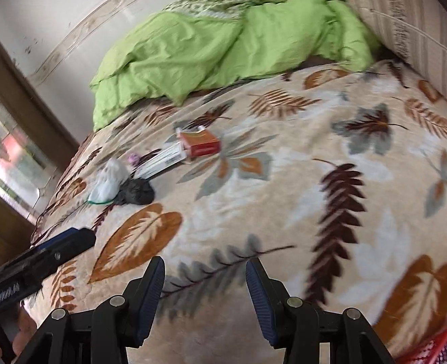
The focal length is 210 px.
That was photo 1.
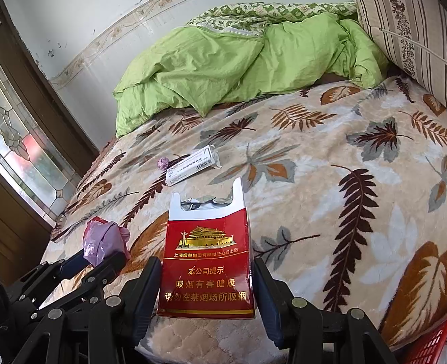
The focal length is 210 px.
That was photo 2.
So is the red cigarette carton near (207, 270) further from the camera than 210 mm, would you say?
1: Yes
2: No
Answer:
2
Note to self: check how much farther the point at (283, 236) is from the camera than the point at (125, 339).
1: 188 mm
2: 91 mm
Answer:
1
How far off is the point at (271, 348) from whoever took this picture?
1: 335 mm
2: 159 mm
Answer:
2
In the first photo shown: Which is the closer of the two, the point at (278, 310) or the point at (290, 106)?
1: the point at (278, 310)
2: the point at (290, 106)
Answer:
1
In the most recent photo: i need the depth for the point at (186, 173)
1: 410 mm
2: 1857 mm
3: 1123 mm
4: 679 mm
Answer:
1
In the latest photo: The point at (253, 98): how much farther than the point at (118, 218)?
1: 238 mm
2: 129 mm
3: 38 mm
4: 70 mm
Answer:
1
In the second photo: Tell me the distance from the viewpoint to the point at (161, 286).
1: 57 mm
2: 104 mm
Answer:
2
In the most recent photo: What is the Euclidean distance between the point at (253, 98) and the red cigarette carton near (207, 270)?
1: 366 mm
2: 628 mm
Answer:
2
